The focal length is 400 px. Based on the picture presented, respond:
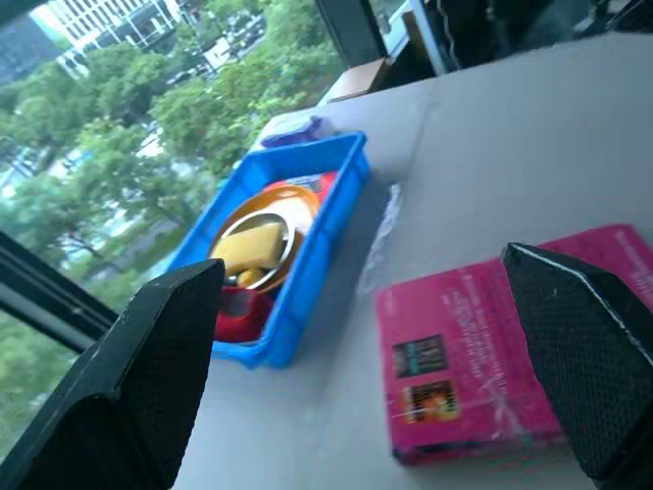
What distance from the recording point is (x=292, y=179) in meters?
0.68

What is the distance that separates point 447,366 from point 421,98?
546 millimetres

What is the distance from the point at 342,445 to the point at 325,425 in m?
0.02

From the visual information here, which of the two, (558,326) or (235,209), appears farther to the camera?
(235,209)

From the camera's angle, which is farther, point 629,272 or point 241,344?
point 241,344

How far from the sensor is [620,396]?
0.207ft

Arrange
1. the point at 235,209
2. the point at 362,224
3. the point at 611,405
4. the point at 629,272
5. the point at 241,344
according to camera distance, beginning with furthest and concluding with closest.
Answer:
the point at 235,209 > the point at 362,224 > the point at 241,344 > the point at 629,272 > the point at 611,405

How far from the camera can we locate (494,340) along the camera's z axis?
30.0 centimetres

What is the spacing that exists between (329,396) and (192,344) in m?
0.30

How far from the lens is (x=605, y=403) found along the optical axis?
66mm

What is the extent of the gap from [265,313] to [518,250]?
358 mm

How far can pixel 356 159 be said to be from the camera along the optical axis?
0.56 m

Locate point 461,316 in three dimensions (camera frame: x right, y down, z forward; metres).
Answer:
(0.110, 0.057, 0.327)

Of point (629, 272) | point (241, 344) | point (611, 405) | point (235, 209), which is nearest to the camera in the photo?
point (611, 405)

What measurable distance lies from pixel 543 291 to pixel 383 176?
0.51m

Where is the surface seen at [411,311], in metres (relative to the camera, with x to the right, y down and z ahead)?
(0.074, 0.057, 0.349)

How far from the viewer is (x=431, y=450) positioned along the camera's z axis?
10.54 inches

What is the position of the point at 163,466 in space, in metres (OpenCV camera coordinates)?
(-0.028, 0.038, 0.068)

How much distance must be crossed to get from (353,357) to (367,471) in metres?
0.10

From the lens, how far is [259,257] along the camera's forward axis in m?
0.47

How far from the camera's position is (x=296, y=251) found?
18.45 inches

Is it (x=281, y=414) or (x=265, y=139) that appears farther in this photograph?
(x=265, y=139)

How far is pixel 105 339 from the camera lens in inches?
2.58
